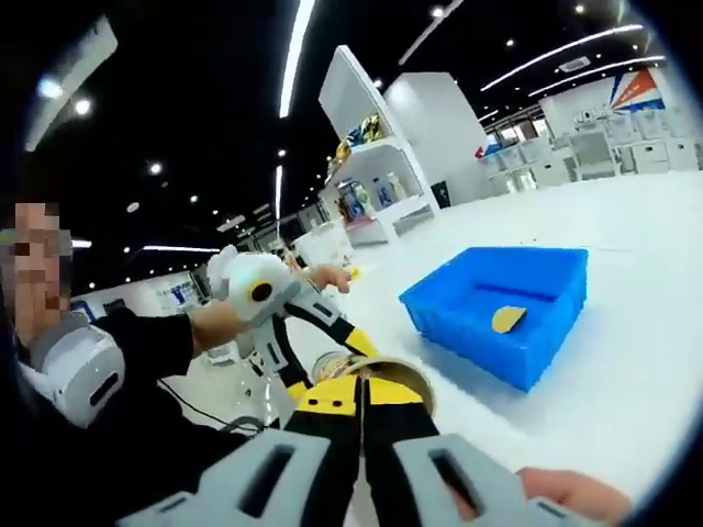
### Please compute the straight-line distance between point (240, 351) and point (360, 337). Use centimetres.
~146.5 centimetres

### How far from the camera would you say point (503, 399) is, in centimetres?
~17.0 centimetres

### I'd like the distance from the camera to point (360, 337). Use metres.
~0.228 metres

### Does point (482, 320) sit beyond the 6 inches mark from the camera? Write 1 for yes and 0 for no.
1

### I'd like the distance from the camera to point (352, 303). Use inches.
~24.7 inches

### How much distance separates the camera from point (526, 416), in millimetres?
~135 millimetres

